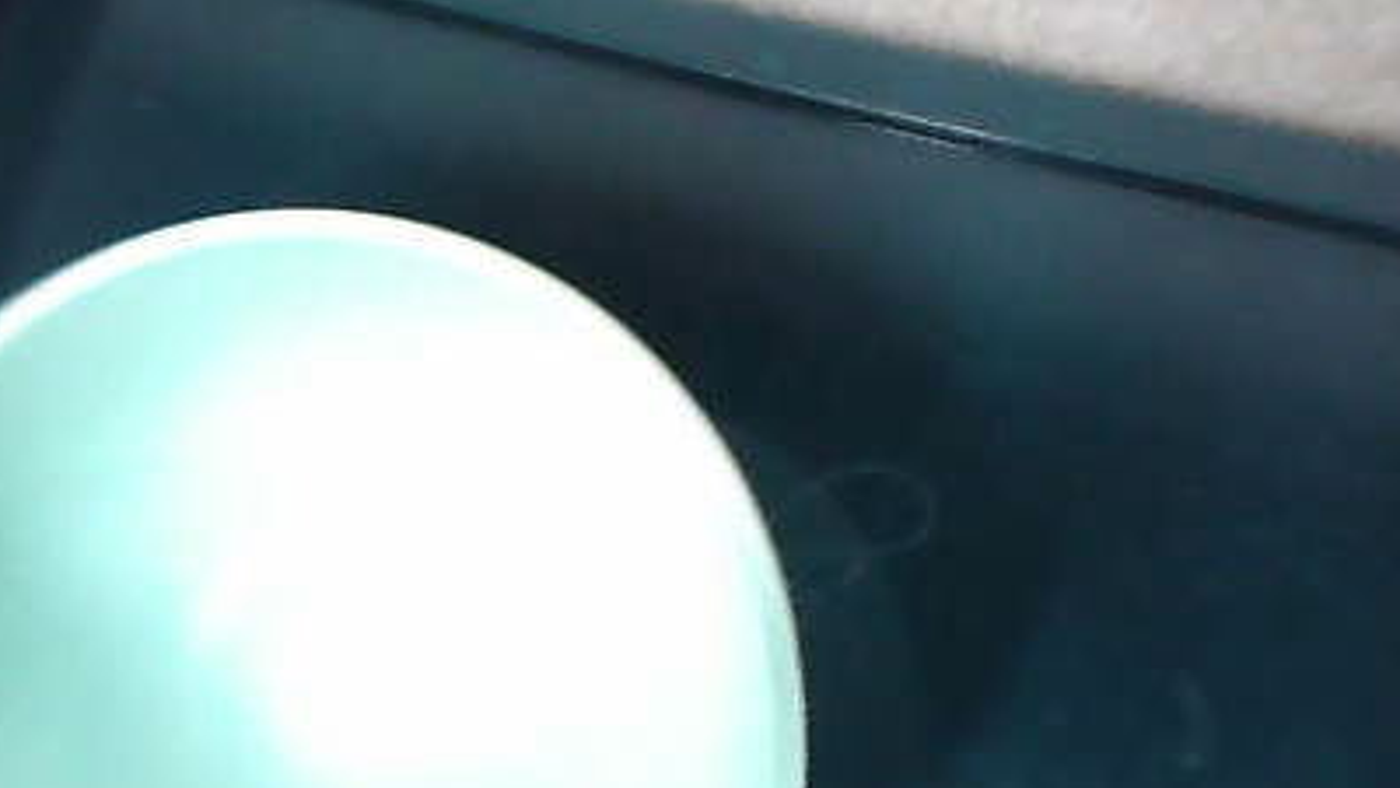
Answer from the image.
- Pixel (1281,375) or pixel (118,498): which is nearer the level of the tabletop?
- pixel (1281,375)
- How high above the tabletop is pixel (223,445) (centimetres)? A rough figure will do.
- approximately 2 centimeters
